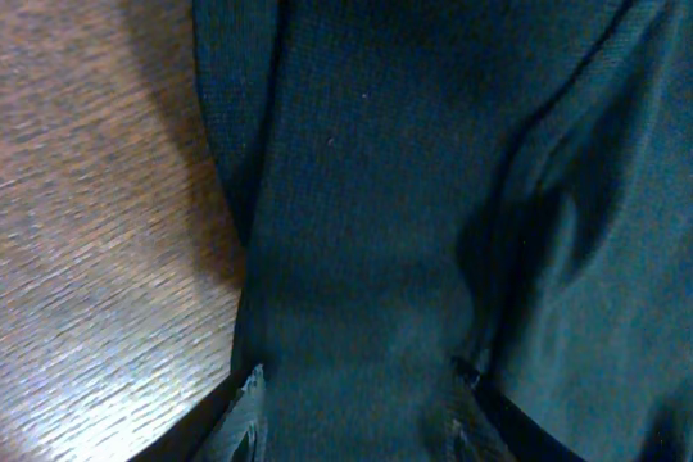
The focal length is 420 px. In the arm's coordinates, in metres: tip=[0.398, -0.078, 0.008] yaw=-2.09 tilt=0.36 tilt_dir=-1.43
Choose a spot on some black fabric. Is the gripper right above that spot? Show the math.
Black fabric: pixel (492, 154)
Going straight down, the gripper lands at: (341, 353)
Error right in the image: about 0.041 m
Error up in the image: about 0.050 m
Image right, in the arm's axes = (cos(yaw), sin(yaw)) = (cos(-2.09), sin(-2.09)) = (-0.496, -0.868)
Image up, in the arm's axes = (-sin(yaw), cos(yaw)) = (0.868, -0.496)
Move = error right * image right + error up * image up = 0.041 * (-0.496, -0.868) + 0.050 * (0.868, -0.496) = (0.023, -0.060) m
New position = tip + move = (0.398, -0.078) + (0.023, -0.060) = (0.421, -0.138) m
Distance to move = sqrt(0.023^2 + (-0.060)^2) = 0.064 m
Lined up (within 0.02 m)? 0.064 >= 0.02, so no
